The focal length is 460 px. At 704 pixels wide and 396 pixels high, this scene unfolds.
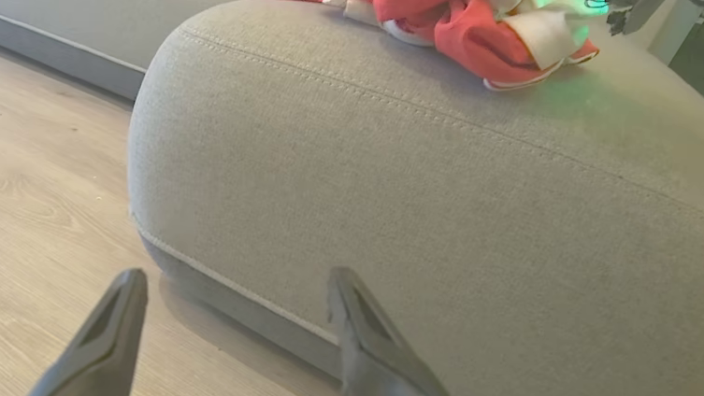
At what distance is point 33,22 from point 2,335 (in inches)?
33.69

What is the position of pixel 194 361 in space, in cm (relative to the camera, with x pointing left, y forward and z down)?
(18.1, 49.8, 19.2)

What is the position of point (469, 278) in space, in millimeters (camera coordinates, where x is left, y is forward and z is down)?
(-88, 377, 63)

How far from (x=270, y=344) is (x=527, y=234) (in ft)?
1.11

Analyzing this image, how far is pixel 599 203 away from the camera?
0.34 m

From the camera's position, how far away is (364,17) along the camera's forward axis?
0.42 metres

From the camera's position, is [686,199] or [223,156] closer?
[686,199]

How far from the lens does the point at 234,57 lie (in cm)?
39.7

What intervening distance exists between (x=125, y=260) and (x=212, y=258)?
22.9 centimetres

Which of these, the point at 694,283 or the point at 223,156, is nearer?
the point at 694,283

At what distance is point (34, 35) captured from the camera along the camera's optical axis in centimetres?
97.5

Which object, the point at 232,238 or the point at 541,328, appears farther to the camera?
the point at 232,238

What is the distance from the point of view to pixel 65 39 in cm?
94.5

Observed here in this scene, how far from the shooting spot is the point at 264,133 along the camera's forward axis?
0.39 m

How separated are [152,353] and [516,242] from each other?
1.300 feet

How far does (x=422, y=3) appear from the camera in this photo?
366mm

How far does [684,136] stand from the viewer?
36.4cm

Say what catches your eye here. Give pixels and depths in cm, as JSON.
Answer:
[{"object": "rounded grey upholstered seat", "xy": [450, 233], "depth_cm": 37.0}]
